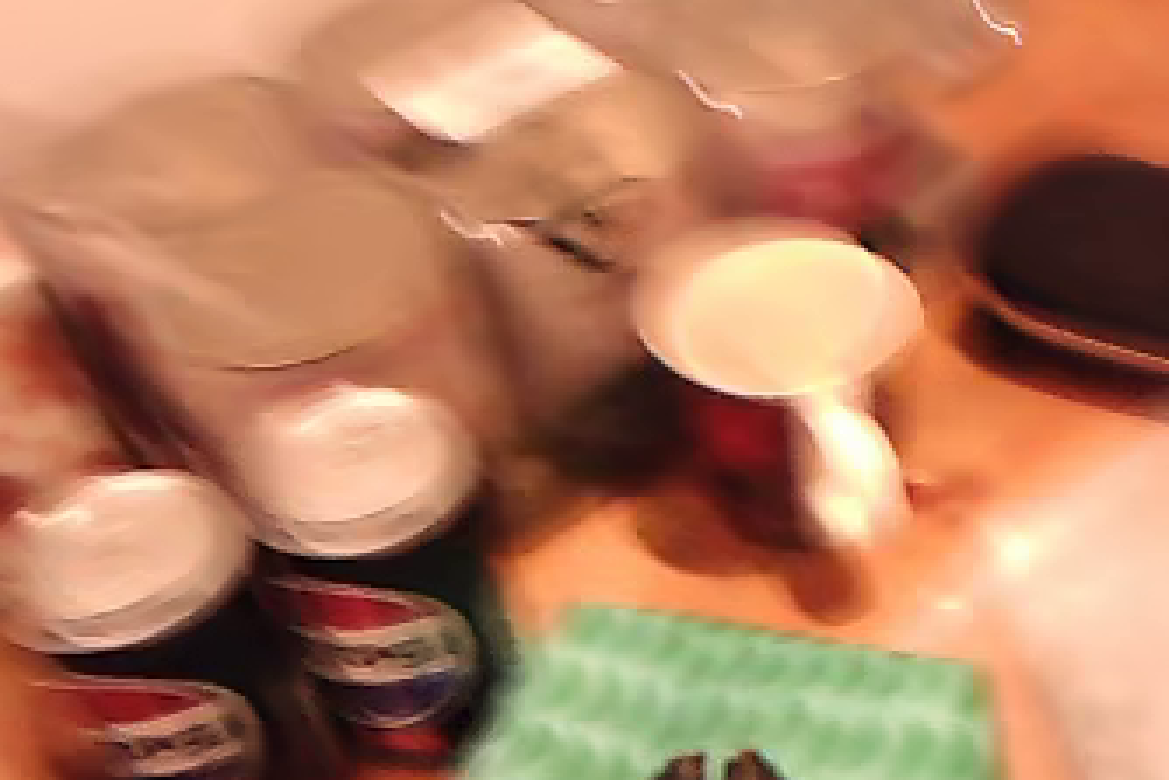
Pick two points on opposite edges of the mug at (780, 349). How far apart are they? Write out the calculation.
True span ≈ 11.4 cm
Opposite edges: (780, 222), (780, 543)
Span in pixels = 543 - 222 = 321 px
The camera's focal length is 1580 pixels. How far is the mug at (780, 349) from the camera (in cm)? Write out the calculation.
Depth = focal length × true span / span in pixels = 1580 × 11.4 / 321 = 56.1 cm
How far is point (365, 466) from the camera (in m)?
0.442
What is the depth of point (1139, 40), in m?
0.758
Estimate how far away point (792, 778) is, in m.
0.424
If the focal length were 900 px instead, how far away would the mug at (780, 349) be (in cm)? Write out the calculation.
Depth = focal length × true span / span in pixels = 900 × 11.4 / 321 = 32.0 cm
